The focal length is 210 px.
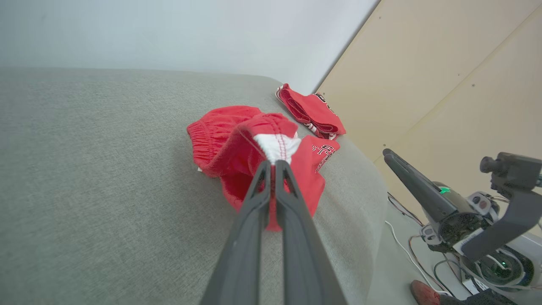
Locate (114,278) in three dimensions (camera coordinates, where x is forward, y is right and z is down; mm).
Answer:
(129, -100, 85)

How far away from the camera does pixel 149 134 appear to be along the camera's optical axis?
0.229m

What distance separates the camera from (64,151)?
16.5 cm

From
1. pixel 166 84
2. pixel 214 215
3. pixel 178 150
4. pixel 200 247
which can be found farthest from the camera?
pixel 166 84

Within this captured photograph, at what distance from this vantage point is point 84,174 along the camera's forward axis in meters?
0.162

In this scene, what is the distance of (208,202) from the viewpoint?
20.7 centimetres

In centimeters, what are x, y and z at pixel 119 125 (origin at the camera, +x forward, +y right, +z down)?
(21.5, -15.8, -2.2)

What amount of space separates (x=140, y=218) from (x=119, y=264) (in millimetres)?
35

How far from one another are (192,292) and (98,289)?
5.9 centimetres

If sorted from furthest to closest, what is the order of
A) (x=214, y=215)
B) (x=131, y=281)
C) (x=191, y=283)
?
1. (x=214, y=215)
2. (x=191, y=283)
3. (x=131, y=281)

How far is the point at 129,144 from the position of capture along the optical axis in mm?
205

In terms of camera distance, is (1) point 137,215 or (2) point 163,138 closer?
(1) point 137,215

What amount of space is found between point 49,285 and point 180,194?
0.103m

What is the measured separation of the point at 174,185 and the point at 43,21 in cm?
33.9

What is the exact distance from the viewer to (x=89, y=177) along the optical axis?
0.162m

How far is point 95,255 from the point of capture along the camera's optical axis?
13.1cm

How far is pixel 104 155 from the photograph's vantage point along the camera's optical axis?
182 mm

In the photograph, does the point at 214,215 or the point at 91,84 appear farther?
the point at 91,84

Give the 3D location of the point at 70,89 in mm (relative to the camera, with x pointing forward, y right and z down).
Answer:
(221, -221, -63)

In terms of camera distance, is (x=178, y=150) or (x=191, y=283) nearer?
(x=191, y=283)

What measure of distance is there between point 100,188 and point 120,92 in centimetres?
15.2

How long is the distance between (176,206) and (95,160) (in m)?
0.079

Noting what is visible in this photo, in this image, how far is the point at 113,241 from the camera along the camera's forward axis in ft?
0.465
